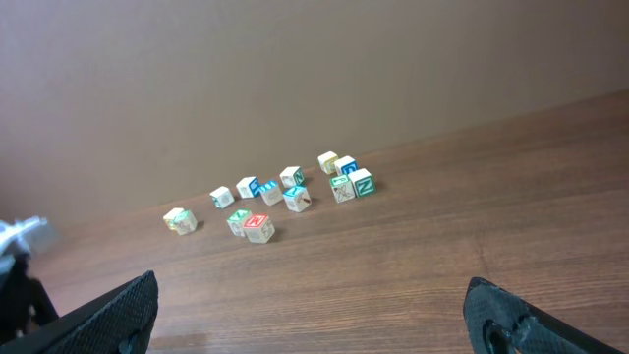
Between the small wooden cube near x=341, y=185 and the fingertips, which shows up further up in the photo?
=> the small wooden cube near x=341, y=185
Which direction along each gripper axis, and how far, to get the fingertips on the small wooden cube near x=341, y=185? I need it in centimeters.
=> right 4.3cm; down 14.3cm; forward 36.4cm
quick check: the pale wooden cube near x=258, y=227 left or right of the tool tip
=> left
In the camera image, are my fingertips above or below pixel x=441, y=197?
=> below
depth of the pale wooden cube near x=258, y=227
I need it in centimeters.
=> 45.4cm
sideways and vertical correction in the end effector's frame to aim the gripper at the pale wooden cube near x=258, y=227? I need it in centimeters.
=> left 7.7cm; down 18.4cm
